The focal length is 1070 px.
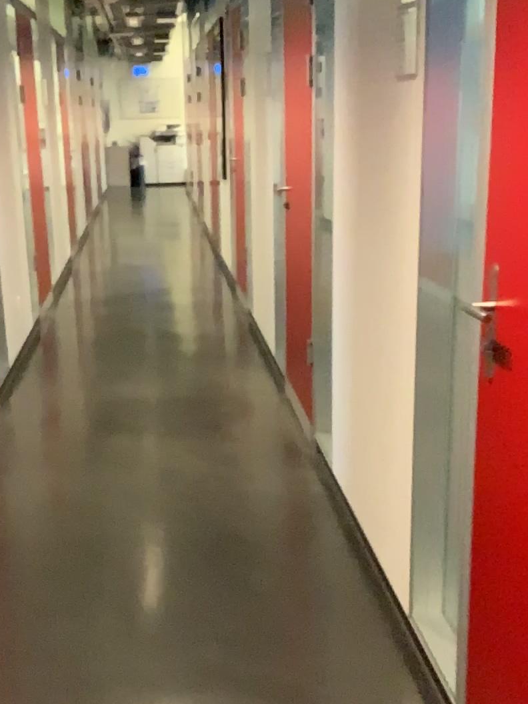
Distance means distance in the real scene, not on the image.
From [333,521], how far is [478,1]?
2.14m

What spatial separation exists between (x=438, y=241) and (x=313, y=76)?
1.79 m

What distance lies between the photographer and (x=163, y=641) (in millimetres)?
2957

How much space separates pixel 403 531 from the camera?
303 cm

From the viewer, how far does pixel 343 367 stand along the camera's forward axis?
132 inches

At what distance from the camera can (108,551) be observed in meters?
3.57

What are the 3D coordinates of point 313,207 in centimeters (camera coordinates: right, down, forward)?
(20, -58, 440)

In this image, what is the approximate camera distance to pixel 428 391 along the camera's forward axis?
2810 mm

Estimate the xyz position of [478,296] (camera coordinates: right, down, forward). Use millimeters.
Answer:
(436, -111, 2222)

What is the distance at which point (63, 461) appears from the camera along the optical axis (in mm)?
4494

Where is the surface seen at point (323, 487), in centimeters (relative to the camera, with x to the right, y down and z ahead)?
(24, 54, 426)

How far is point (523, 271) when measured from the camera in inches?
76.1

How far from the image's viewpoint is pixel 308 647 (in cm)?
293

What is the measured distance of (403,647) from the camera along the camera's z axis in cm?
292
